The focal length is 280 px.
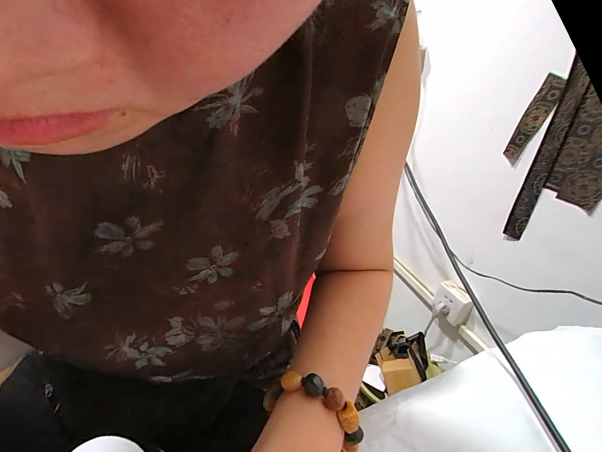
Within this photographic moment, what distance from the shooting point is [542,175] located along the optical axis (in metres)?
0.613

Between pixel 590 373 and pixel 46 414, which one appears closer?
pixel 46 414

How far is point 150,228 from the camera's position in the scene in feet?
0.583

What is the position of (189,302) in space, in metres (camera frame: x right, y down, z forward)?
(-0.083, 0.057, 0.210)

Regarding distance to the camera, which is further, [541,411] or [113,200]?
[541,411]

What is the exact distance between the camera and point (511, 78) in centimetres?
67.8

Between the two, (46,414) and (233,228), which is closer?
(233,228)

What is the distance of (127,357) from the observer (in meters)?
0.222

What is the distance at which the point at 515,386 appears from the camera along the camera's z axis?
28.7 cm

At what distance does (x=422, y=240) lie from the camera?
3.124ft

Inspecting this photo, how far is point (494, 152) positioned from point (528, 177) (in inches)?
4.81

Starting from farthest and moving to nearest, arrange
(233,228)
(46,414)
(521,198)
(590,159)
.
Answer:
(521,198) > (590,159) > (46,414) > (233,228)

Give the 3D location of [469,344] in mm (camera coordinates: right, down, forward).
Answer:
(462, 326, 775)

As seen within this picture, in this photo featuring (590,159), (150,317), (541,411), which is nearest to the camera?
(150,317)

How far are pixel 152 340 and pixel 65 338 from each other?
5.8 centimetres

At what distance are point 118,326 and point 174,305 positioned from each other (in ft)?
0.152

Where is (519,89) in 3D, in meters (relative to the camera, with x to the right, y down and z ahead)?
(0.509, -0.318, 0.658)

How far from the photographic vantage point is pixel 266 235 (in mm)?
190

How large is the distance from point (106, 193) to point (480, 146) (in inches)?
34.81

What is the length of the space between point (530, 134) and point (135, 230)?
2.596 feet

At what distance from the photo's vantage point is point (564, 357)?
1.503 ft

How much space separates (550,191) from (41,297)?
34.66 inches

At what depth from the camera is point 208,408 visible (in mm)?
363
